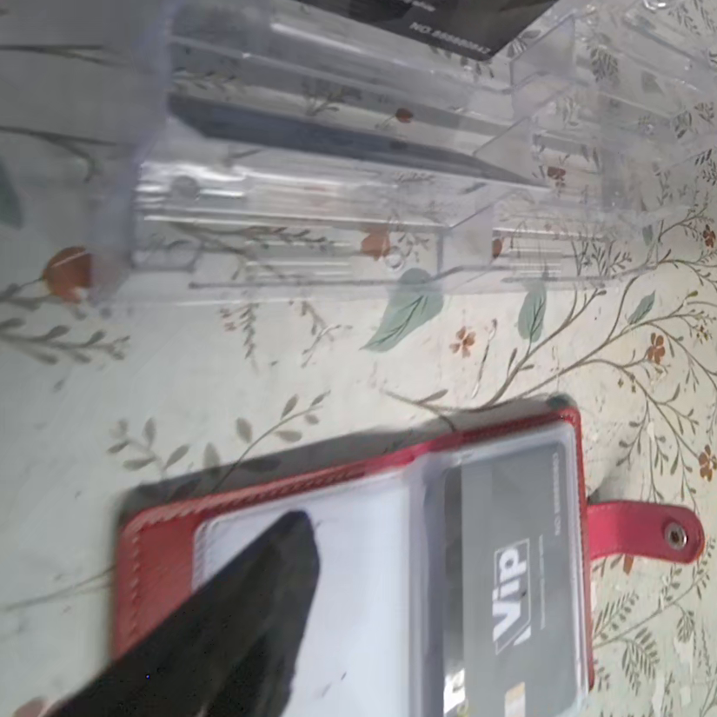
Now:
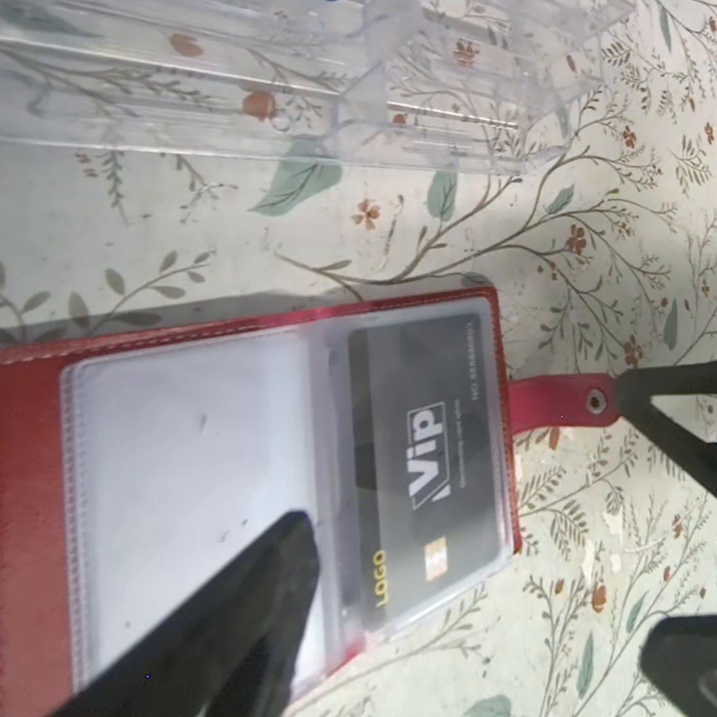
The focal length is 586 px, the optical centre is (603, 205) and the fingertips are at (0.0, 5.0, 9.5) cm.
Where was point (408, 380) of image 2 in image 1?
[497, 518]
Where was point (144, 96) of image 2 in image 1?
[279, 249]
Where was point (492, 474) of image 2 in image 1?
[571, 611]
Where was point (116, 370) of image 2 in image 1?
[242, 525]
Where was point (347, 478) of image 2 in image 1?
[436, 623]
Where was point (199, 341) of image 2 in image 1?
[314, 490]
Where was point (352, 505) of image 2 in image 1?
[440, 649]
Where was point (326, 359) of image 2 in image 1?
[422, 500]
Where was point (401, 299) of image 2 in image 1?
[491, 428]
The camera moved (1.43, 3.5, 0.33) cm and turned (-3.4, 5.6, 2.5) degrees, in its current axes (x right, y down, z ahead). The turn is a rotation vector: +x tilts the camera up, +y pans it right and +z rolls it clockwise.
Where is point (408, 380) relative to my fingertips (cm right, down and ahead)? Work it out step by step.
In image 1: (497, 518)
Lens distortion: small, but non-square pixels can throw off triangulation
Depth by eye ≈ 20.1 cm
Right of the camera ≈ -6.7 cm
Down from the camera ≈ 5.6 cm
From the fingertips = (right, down, depth) - fingertips = (-6.7, 5.6, 20.1) - (0.0, 5.0, 9.5) = (-6.7, 0.6, 10.6) cm
If I closed now, would that point be between the fingertips? no
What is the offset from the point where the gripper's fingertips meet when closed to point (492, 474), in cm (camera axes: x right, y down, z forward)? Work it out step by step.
In image 1: (571, 611)
Lens distortion: small, but non-square pixels can throw off triangulation
Depth by eye ≈ 22.3 cm
Right of the camera ≈ -4.2 cm
Down from the camera ≈ 9.6 cm
From the fingertips = (right, down, depth) - fingertips = (-4.2, 9.6, 22.3) - (0.0, 5.0, 9.5) = (-4.2, 4.6, 12.8) cm
If I closed now, would that point be between the fingertips? no
